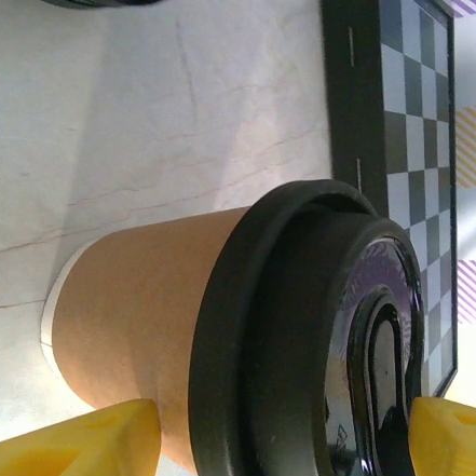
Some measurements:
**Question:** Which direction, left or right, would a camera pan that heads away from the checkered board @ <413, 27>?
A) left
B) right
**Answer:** A

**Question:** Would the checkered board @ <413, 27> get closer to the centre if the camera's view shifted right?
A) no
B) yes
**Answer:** B

